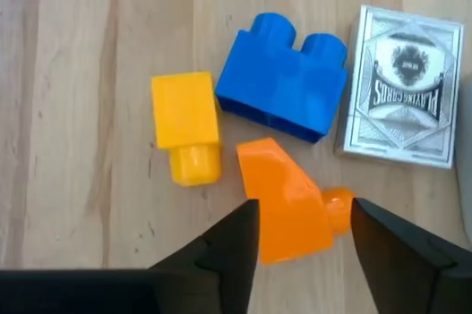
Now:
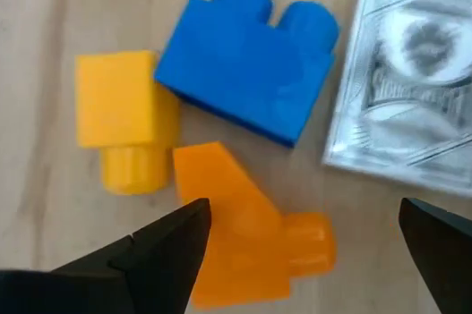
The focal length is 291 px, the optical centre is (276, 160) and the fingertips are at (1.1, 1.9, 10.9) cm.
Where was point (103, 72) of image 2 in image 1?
[175, 89]
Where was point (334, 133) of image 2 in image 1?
[349, 129]
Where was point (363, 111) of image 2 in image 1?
[368, 111]
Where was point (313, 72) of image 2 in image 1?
[335, 84]
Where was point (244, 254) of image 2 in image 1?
[298, 220]
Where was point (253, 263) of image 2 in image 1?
[305, 226]
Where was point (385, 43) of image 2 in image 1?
[380, 62]
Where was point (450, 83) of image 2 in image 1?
[427, 88]
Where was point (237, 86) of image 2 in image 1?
[280, 96]
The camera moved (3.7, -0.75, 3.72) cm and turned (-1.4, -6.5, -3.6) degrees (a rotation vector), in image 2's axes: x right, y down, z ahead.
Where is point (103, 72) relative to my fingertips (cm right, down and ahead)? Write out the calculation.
Same point in image 1: (175, 89)
Lens distortion: small
Corrected for the turn = (175, 89) rotated by (1.4, 6.5, 3.6) degrees = (215, 79)
Parallax in x = 215 - 103 = 112 px
Pixels from centre = 215 - 276 = -61 px
Depth = (focal length × move right - pixels from centre × move ahead) / parallax = (291 × 3.7 - (-61) × 3.72) / 112 = (1076.7 - (-226.92)) / 112 = 1303.62 / 112 = 11.6 cm
Right of the camera = (x - centre x) × depth / focal length = (103 - 276) × 11.6 / 291 = -6.9 cm
Down from the camera = (y - centre y) × depth / focal length = (72 - 160) × 11.6 / 291 = -3.5 cm
Offset = (right, down, depth) - fingertips = (-6.9, -3.5, 11.6) - (1.1, 1.9, 10.9) = (-8.0, -5.4, 0.7) cm
If I closed now, would that point be between the fingertips? no
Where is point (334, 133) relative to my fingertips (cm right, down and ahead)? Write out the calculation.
Same point in image 1: (349, 129)
Lens distortion: small
Corrected for the turn = (349, 129) rotated by (1.4, 6.5, 3.6) degrees = (388, 126)
Parallax in x = 388 - 334 = 54 px
Pixels from centre = 388 - 276 = 112 px
Depth = (focal length × move right - pixels from centre × move ahead) / parallax = (291 × 3.7 - 112 × 3.72) / 54 = (1076.7 - 416.64) / 54 = 660.06 / 54 = 12.2 cm
Right of the camera = (x - centre x) × depth / focal length = (334 - 276) × 12.2 / 291 = 2.4 cm
Down from the camera = (y - centre y) × depth / focal length = (133 - 160) × 12.2 / 291 = -1.1 cm
Offset = (right, down, depth) - fingertips = (2.4, -1.1, 12.2) - (1.1, 1.9, 10.9) = (1.3, -3.0, 1.3) cm
If I closed now, would that point be between the fingertips? no
